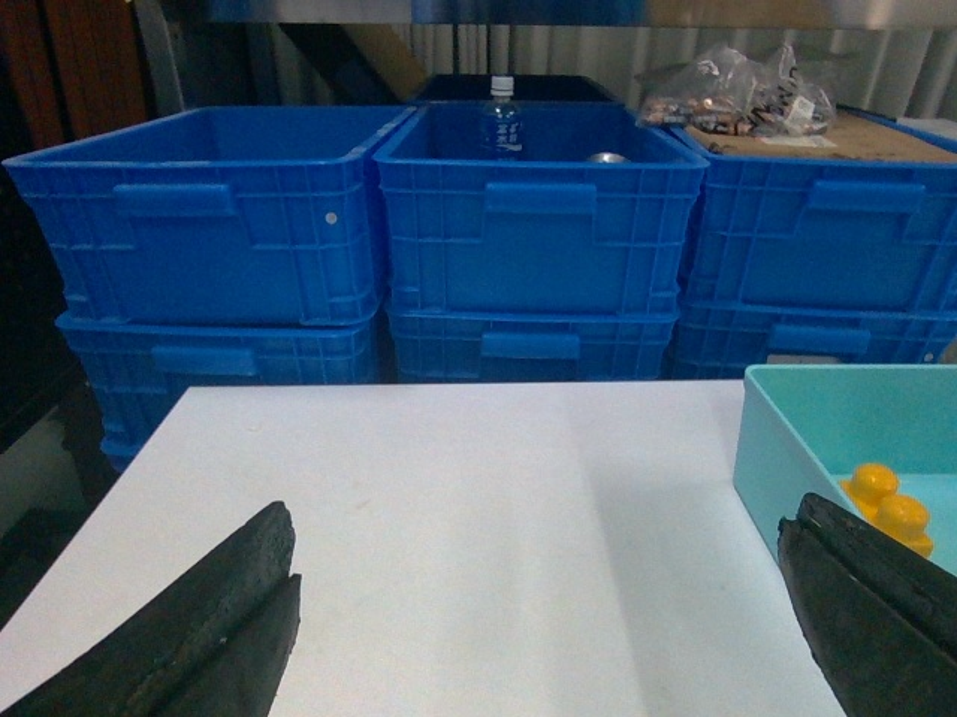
How far should you strafe to line up with the shallow turquoise plastic box near (815, 421)? 24.2 cm to the right.
